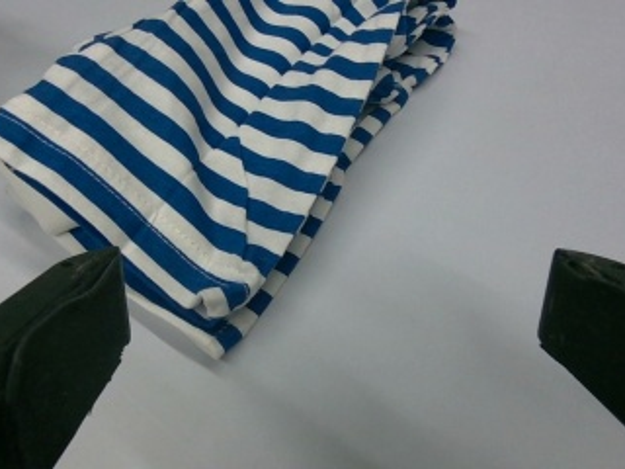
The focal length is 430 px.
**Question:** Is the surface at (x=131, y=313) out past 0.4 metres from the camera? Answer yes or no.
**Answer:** no

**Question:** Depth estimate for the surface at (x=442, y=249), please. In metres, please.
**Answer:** ~0.164 metres

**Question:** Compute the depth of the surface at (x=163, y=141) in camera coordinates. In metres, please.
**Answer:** ~0.162 metres

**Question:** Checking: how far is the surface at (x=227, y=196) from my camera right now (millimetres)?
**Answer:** ~166 millimetres

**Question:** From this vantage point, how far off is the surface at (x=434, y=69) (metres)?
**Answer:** ~0.223 metres

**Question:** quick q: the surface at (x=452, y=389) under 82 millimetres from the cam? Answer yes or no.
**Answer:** no

